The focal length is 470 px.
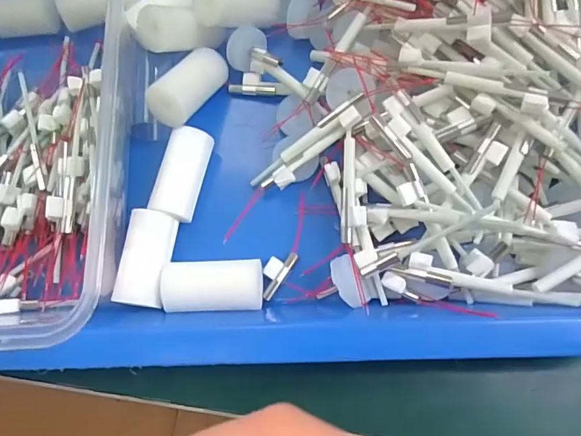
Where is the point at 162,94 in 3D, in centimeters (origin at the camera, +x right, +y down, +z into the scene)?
(-5.5, -5.4, 20.1)

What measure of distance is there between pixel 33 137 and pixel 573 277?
0.233 metres

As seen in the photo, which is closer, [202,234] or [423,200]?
[423,200]

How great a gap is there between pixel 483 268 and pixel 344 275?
0.177 ft

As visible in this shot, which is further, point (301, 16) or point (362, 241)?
point (301, 16)

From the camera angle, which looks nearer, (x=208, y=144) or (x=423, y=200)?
(x=423, y=200)

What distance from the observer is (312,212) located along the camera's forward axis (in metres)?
0.213

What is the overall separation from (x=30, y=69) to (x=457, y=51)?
210mm

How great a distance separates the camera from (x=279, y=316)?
0.202 metres

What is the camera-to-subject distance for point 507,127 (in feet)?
0.647

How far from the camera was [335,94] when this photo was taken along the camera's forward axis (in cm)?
21.0

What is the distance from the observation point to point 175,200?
0.206 metres

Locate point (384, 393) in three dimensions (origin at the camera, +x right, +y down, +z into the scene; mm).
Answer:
(38, 70, 194)

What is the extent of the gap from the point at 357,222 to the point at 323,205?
0.025 meters

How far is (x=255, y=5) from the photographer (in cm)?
22.3

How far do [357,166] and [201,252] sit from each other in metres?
0.079

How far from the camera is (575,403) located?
19.1cm

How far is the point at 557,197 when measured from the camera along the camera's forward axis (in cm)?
20.2

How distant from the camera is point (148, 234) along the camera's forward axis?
20.1 centimetres

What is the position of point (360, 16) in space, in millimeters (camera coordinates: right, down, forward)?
(31, -88, 206)

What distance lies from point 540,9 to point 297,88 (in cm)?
10.4
